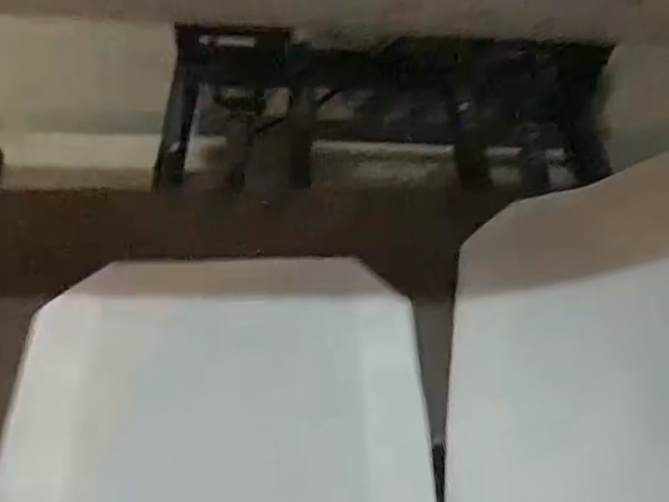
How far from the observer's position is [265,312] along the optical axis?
57.2 cm

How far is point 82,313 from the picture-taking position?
53.4cm

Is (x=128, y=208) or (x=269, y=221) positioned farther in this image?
(x=269, y=221)

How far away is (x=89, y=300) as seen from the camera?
1.775 ft

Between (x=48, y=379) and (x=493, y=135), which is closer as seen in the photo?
(x=48, y=379)

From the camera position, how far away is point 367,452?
1.661ft

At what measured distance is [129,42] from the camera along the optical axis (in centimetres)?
114.3

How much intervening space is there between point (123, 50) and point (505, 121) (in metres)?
0.711

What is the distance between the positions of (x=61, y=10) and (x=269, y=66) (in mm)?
530

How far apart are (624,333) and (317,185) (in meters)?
0.463

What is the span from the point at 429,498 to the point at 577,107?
601 millimetres

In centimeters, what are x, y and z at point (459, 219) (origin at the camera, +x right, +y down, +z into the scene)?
(16.7, -4.3, 82.9)

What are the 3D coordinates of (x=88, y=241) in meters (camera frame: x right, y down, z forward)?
(-0.285, -0.012, 0.714)

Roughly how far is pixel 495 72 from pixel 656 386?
543 mm

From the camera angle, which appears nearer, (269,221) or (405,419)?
(405,419)

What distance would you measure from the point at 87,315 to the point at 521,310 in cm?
37.4

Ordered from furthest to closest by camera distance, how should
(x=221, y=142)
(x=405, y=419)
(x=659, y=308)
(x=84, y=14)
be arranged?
(x=84, y=14)
(x=221, y=142)
(x=405, y=419)
(x=659, y=308)

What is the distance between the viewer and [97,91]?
1.153 meters

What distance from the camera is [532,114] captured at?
869 mm

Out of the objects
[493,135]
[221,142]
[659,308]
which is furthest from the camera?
[493,135]

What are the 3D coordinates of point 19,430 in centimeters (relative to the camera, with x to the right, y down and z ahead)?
(-24.0, 13.7, 47.1)

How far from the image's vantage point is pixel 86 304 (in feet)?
1.765

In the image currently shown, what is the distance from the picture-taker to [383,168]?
2.732ft
